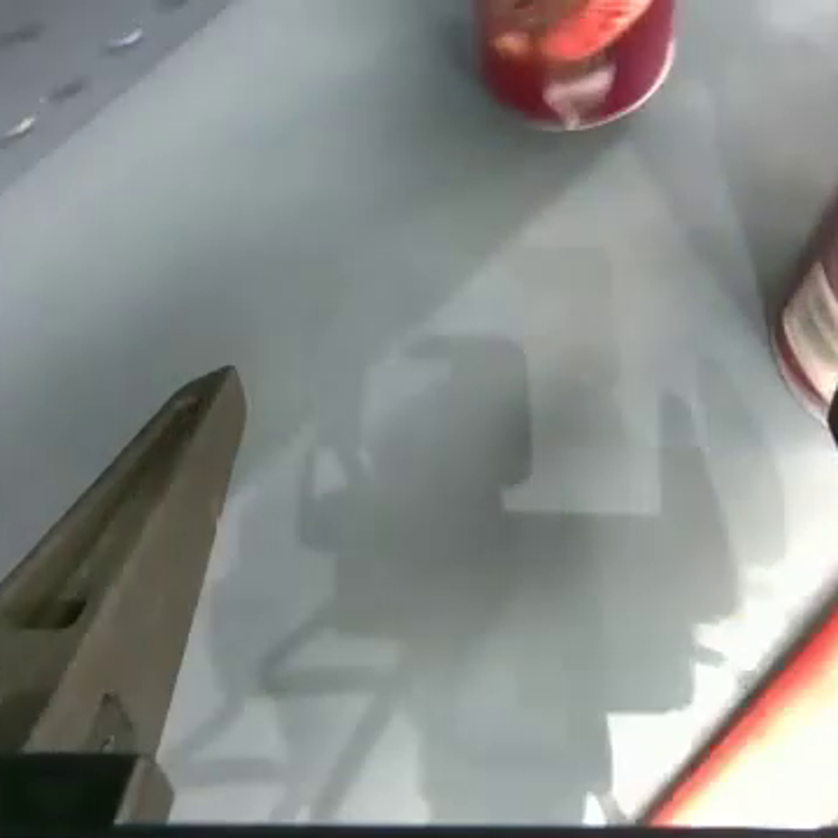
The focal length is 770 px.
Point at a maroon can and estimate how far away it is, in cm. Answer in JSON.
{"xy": [576, 54], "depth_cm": 22.7}
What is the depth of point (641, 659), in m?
0.201
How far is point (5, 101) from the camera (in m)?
0.262
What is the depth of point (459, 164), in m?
0.257
